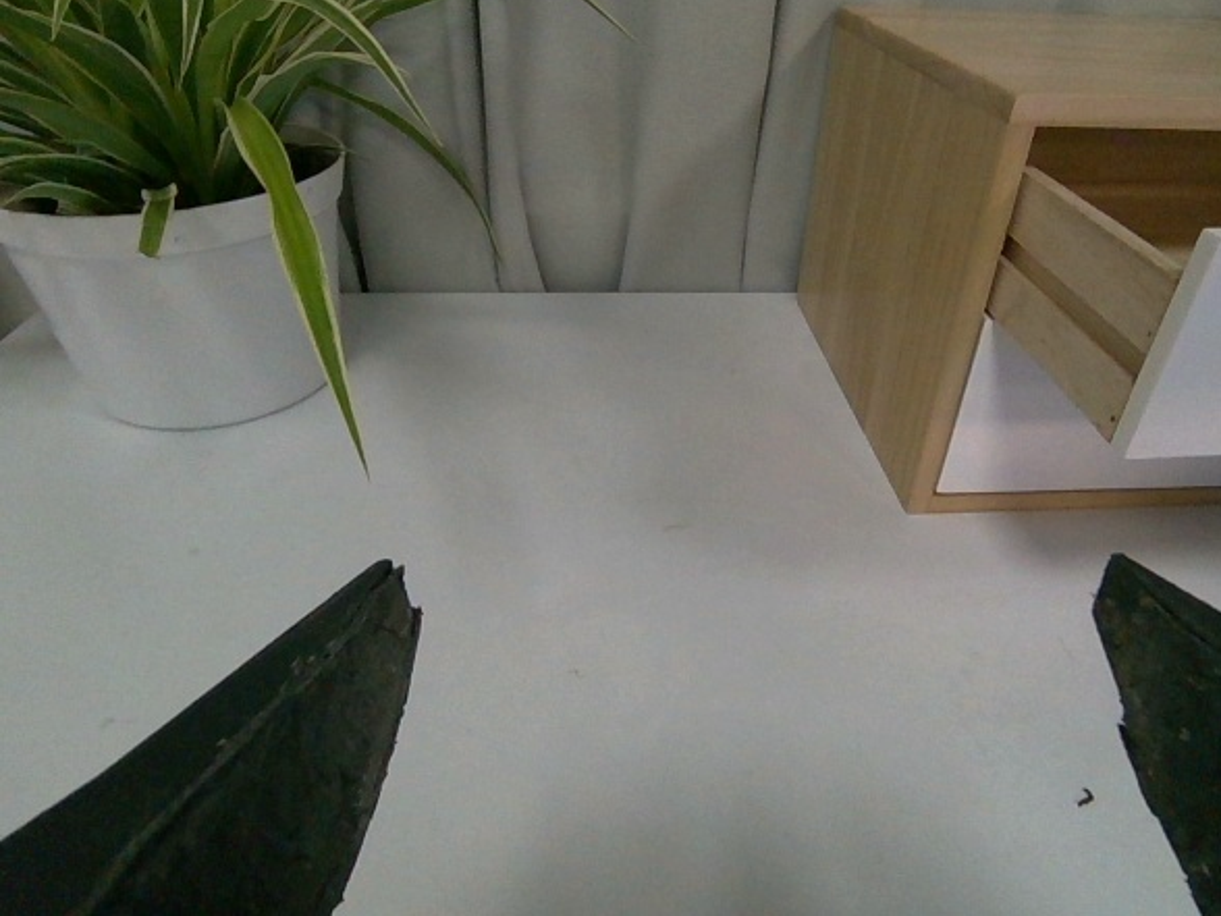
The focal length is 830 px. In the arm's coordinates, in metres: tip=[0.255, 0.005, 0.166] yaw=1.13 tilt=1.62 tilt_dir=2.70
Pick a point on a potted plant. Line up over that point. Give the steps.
Potted plant: at (177, 316)
Where the gripper would land: below the picture
Offset right in the picture ≈ -0.258 m
Offset up in the picture ≈ 0.323 m
Picture right, in the arm's axes = (cos(yaw), sin(yaw)) = (cos(1.13), sin(1.13)) = (0.427, 0.904)
Picture up, in the arm's axes = (-sin(yaw), cos(yaw)) = (-0.904, 0.427)
Move = offset right × picture right + offset up × picture up = -0.258 × (0.427, 0.904) + 0.323 × (-0.904, 0.427) = (-0.402, -0.095) m
New position = tip + move = (0.255, 0.005) + (-0.402, -0.095) = (-0.147, -0.090) m
Length of the move = √((-0.402)² + (-0.095)²) = 0.413 m
Already lined up (within 0.02 m)? 0.413 ≥ 0.02, so no
